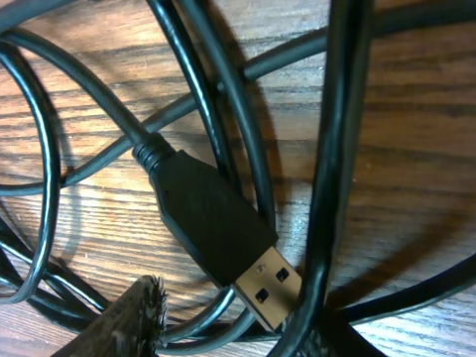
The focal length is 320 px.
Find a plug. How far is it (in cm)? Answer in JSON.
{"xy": [215, 223], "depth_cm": 7.3}
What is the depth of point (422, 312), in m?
0.083
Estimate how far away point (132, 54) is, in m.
0.079
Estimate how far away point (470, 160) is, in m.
0.063
